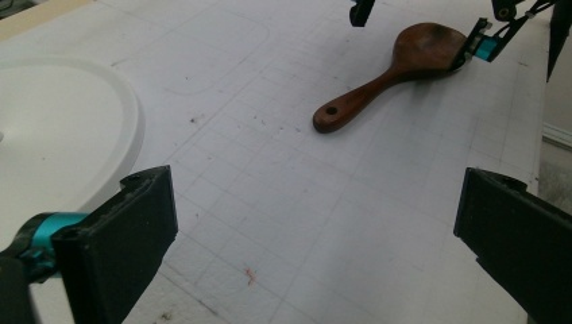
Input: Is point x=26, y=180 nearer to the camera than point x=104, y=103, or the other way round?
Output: Out of point x=104, y=103 and point x=26, y=180, closest to the camera is point x=26, y=180.
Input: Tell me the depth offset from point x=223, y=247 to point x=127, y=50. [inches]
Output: Seen from the camera, point x=127, y=50 lies further off than point x=223, y=247 by about 4.9 inches.
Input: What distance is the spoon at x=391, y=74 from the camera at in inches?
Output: From the viewpoint of this photo, the spoon at x=391, y=74 is 10.7 inches away.
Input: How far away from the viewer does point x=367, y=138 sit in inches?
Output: The distance between the lens and point x=367, y=138 is 9.4 inches.
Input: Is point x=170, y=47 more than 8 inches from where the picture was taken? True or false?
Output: True.
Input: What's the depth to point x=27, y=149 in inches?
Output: From where the picture was taken, point x=27, y=149 is about 8.2 inches away.
